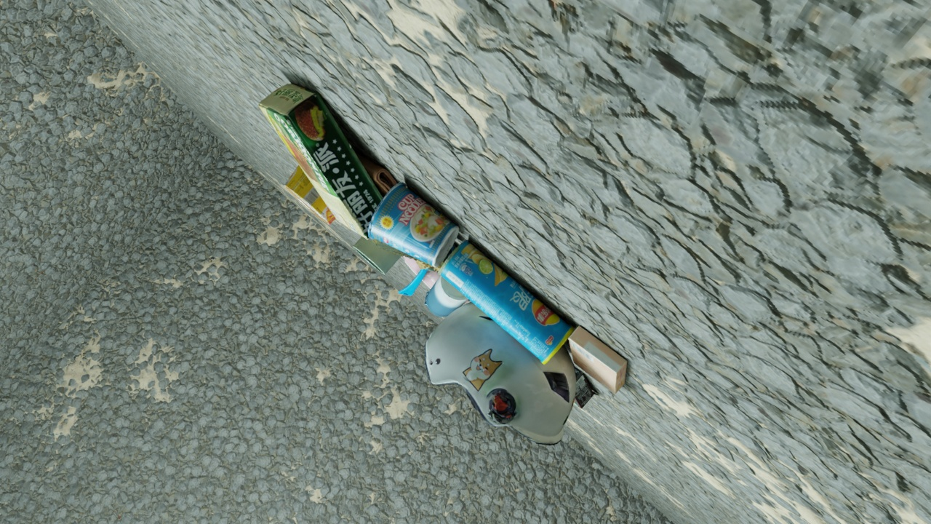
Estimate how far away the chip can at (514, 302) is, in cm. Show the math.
Opposite edges: (450, 254), (560, 348)
Physical span parallel to the image plane ≈ 21.6 cm
Span in pixels = √((560 − 450)² + (348 − 254)²) = 145 px
Focal length ≈ 670 px
Depth = focal length × physical span / span in pixels = 670 × 21.6 / 145 = 99.8 cm
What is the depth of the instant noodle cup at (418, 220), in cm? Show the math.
Opposite edges: (378, 205), (452, 247)
Physical span parallel to the image plane ≈ 12.6 cm
Span in pixels = √((452 − 378)² + (247 − 205)²) = 85 px
Depth = focal length × physical span / span in pixels = 670 × 12.6 / 85 = 99.3 cm
